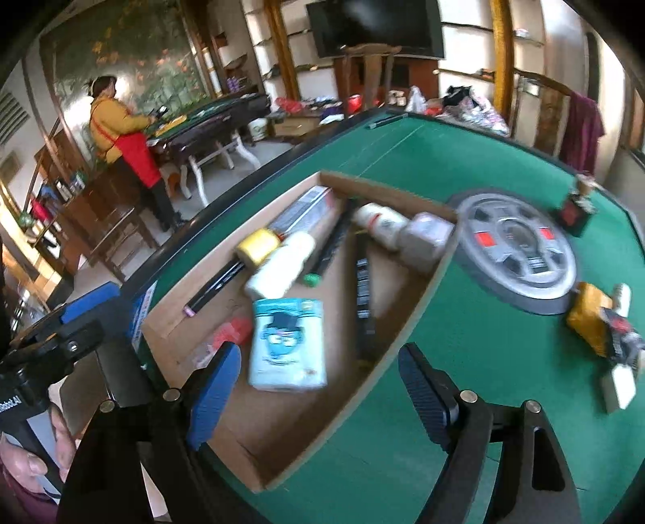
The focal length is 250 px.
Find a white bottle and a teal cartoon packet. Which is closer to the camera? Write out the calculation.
White bottle: pixel (282, 266), depth ≈ 22.2 cm
Teal cartoon packet: pixel (287, 348), depth ≈ 17.6 cm
Compare the depths: 17.6 < 22.2
Answer: teal cartoon packet
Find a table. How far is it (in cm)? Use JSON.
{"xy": [463, 169], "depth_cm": 35.0}
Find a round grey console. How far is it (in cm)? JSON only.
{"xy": [520, 254], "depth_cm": 22.5}
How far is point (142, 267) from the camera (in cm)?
32.9
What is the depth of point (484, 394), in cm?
15.2
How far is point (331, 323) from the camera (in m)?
0.21
